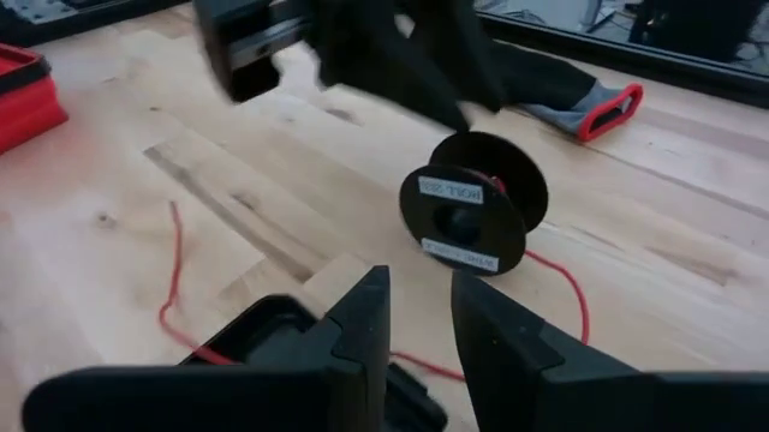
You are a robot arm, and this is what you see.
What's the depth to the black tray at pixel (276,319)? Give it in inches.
7.4 in
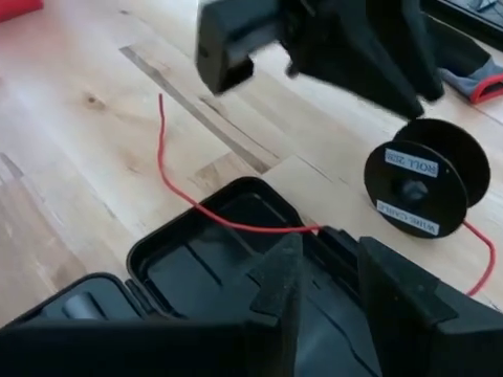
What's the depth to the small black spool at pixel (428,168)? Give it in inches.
7.4 in
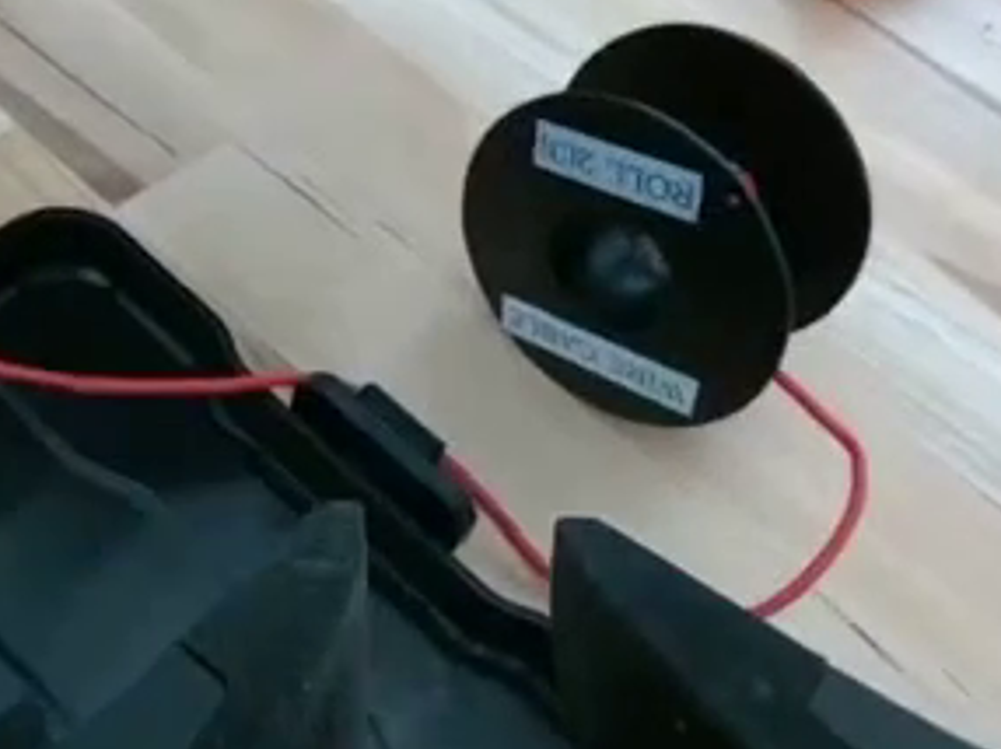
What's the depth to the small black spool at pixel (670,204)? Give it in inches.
7.4 in
